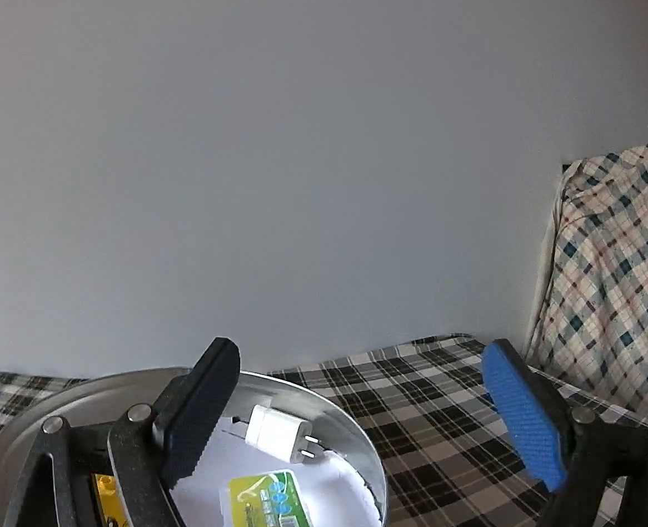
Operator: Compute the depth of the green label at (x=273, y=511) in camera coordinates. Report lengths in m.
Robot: 0.160
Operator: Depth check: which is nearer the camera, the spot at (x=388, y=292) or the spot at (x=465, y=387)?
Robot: spot at (x=465, y=387)
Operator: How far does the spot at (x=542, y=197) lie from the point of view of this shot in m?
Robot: 0.516
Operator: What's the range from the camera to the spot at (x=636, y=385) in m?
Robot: 0.376
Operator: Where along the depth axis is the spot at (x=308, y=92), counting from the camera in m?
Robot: 0.383
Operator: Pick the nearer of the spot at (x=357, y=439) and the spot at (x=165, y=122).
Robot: spot at (x=357, y=439)
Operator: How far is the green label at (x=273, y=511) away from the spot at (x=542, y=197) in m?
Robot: 0.612
